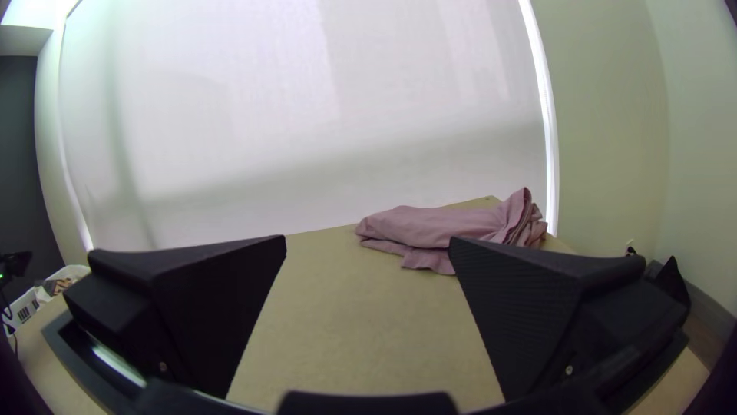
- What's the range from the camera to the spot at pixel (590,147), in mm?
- 506 millimetres
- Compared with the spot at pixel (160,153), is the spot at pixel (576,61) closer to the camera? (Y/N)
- Y
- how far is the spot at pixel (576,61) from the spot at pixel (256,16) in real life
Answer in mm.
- 833 millimetres
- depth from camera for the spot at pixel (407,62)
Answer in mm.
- 586 millimetres
